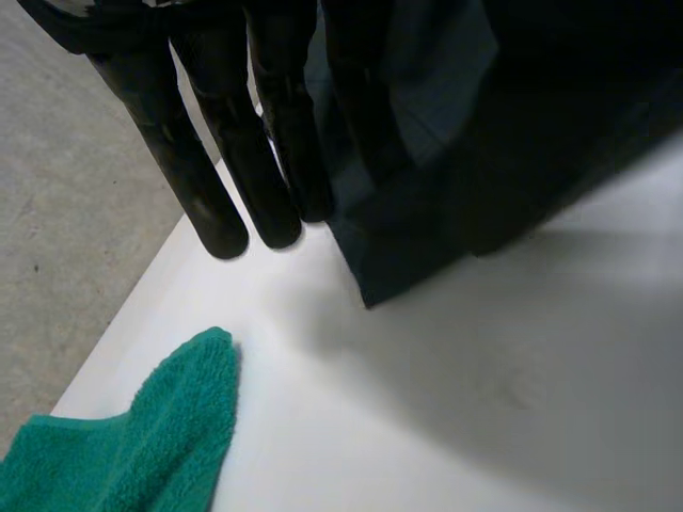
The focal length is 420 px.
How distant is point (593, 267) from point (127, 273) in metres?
0.533

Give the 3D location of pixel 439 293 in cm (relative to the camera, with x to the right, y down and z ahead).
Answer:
(3.3, 1.2, 14.3)

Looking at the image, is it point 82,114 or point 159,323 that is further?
point 82,114

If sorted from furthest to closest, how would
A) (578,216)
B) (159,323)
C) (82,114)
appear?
(82,114) > (159,323) > (578,216)

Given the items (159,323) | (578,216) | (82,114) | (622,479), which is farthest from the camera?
(82,114)

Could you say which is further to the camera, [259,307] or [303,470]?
[259,307]

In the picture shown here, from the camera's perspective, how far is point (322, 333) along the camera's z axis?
0.172 metres

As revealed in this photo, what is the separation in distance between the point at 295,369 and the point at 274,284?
0.217 feet

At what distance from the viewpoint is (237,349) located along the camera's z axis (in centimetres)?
21.7

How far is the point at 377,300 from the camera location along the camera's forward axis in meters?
0.160

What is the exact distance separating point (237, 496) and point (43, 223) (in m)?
0.456

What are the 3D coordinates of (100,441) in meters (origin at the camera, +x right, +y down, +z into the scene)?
(-0.152, 0.114, 0.260)

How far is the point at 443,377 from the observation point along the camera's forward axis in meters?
0.122

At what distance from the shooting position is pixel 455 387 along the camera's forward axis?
11.8 centimetres

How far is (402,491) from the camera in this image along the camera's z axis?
111 mm

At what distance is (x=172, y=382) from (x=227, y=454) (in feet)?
0.169

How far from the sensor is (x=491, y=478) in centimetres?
9.8

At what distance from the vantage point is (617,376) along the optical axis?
0.302 feet

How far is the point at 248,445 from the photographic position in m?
0.166

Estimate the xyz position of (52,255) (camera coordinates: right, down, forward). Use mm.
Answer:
(-333, -5, 478)

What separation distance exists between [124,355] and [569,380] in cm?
37.8

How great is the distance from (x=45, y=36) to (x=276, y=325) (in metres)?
0.486
